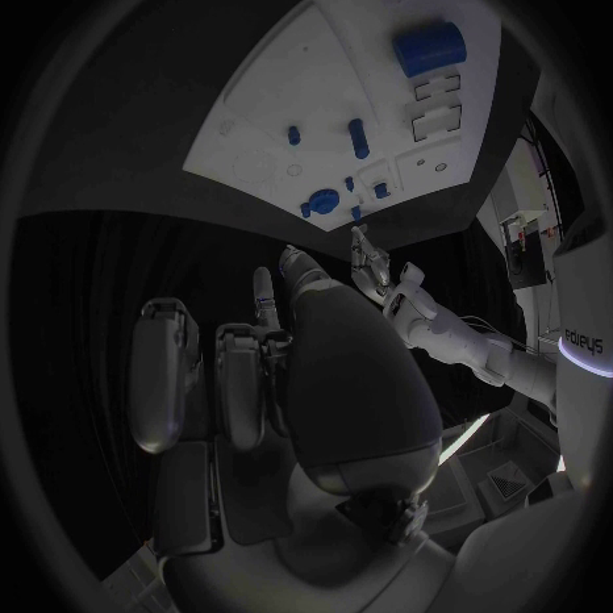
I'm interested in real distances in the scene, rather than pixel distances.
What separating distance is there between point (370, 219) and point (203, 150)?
0.417 meters

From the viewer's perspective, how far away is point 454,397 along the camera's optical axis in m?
0.915

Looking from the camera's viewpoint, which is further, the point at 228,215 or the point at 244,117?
the point at 228,215

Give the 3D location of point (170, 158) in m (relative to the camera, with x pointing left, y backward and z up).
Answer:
(0.180, -0.159, 0.158)

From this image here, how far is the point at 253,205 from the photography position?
0.321 metres

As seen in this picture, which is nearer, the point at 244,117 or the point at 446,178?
the point at 244,117

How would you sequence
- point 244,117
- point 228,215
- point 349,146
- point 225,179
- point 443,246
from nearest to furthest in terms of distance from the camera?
point 244,117, point 349,146, point 225,179, point 228,215, point 443,246

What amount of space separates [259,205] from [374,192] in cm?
23.1

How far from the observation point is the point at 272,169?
0.232m

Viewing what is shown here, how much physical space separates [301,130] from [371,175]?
15.2 centimetres

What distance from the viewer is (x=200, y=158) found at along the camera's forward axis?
6.89 inches

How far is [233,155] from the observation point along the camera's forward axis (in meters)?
0.191

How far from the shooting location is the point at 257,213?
1.158ft

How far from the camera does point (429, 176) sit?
0.841 feet

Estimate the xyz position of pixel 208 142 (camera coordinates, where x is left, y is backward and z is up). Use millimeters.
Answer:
(118, -158, 159)

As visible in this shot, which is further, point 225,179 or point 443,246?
point 443,246

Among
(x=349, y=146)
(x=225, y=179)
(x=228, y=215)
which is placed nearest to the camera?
(x=349, y=146)

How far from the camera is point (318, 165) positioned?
0.783 ft

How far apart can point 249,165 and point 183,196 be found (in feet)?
0.421

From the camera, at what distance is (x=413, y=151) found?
0.206m

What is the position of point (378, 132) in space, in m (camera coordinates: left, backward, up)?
(-0.096, -0.180, 0.186)

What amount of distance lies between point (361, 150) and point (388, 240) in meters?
0.536

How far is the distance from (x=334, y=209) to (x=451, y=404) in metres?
1.315
